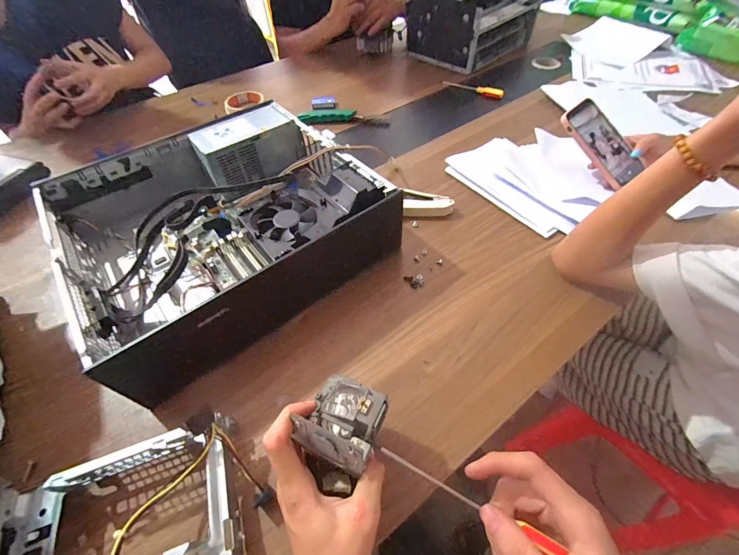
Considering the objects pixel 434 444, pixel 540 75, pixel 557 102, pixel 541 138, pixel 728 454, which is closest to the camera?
pixel 434 444

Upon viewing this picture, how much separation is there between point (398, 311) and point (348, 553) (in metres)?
0.249

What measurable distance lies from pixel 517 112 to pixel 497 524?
77.3 cm

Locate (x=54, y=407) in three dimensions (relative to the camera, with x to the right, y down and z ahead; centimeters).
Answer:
(-36.6, 15.1, 38.8)

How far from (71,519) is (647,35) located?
1482 millimetres

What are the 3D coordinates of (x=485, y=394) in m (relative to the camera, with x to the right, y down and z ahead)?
(0.123, 0.124, 0.354)

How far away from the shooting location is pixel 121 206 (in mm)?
529

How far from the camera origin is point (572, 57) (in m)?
0.911

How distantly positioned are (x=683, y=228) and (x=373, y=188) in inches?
18.49

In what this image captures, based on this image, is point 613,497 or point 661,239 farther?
point 613,497

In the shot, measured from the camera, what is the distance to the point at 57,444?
1.182 ft

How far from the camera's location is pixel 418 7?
0.853 metres

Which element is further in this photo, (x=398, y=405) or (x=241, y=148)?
(x=241, y=148)

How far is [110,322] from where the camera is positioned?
0.370 meters

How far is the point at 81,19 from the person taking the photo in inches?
33.37

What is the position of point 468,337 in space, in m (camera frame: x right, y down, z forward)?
(0.117, 0.071, 0.396)

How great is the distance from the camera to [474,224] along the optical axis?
0.513 meters

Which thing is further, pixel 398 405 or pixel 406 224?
pixel 406 224

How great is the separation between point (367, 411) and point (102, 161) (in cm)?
53.9

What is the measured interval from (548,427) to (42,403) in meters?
1.203

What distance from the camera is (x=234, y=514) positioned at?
0.945 ft

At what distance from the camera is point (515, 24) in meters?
0.971

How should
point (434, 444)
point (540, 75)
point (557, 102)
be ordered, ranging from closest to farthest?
point (434, 444), point (557, 102), point (540, 75)
